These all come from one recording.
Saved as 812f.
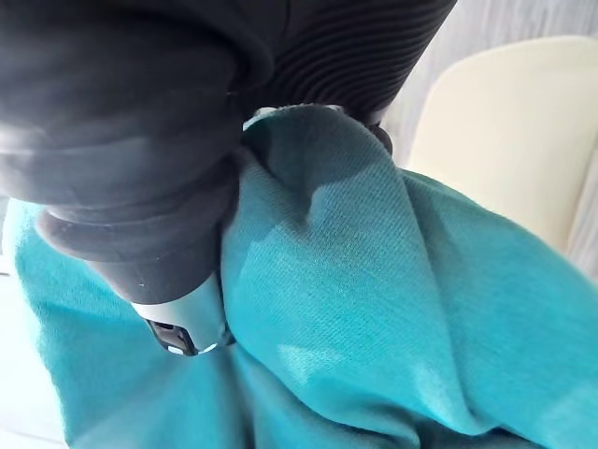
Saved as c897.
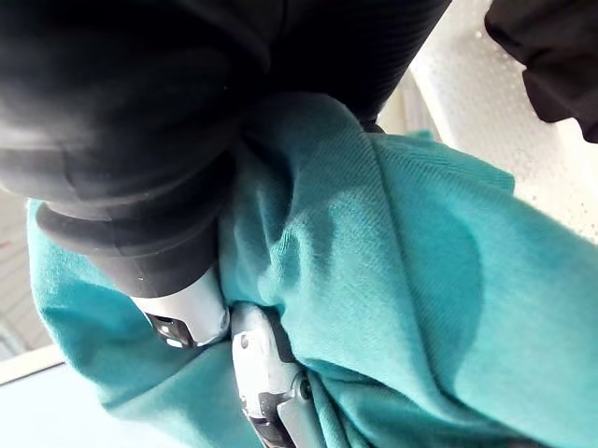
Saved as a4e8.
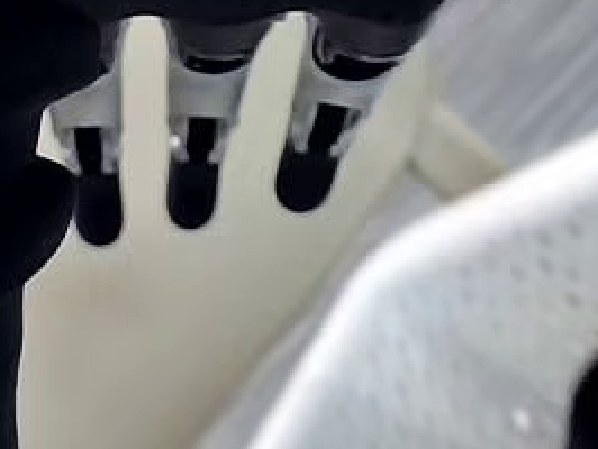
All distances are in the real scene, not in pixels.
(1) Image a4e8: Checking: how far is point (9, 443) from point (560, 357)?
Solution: Roughly 18.7 centimeters.
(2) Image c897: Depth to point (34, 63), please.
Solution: Roughly 2.9 centimeters.
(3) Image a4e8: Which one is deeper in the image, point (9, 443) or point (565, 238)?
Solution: Point (565, 238).
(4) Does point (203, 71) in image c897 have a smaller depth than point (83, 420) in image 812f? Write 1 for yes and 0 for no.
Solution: 1
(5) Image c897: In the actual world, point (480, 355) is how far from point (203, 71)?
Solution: Roughly 7.5 centimeters.
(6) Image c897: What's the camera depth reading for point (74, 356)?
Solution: Roughly 8.7 centimeters.
